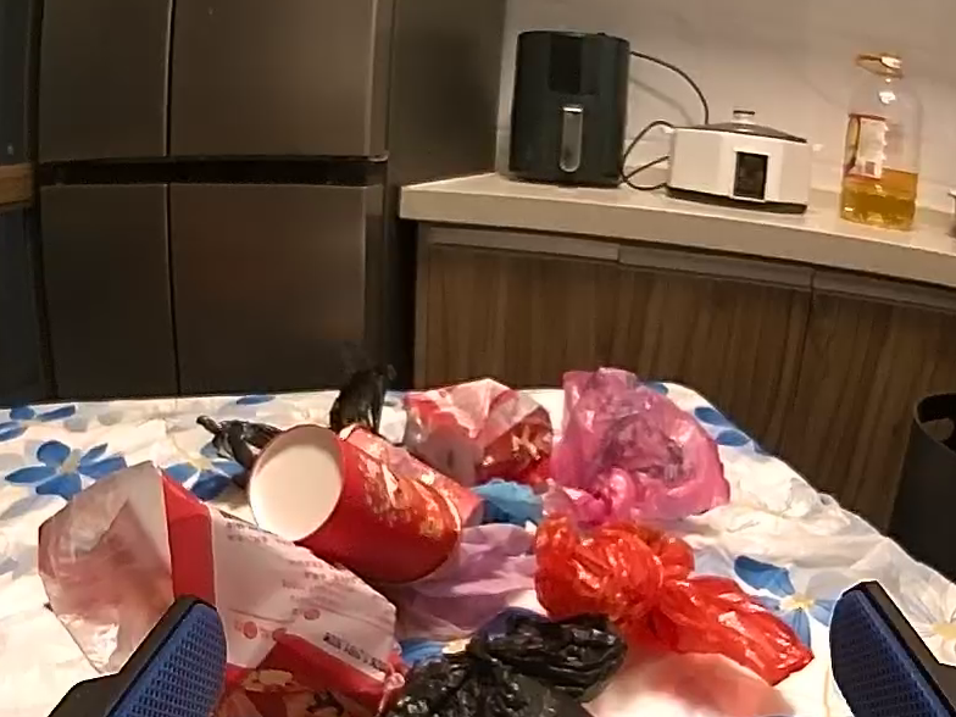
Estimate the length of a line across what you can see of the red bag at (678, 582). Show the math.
Real span ≈ 4.9 cm
Opposite edges: (659, 642), (689, 549)
Span in the image = √((689 - 659)² + (642 - 549)²) = 98 px
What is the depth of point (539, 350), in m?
1.171
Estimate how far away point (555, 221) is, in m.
1.086
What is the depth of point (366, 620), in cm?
27.1
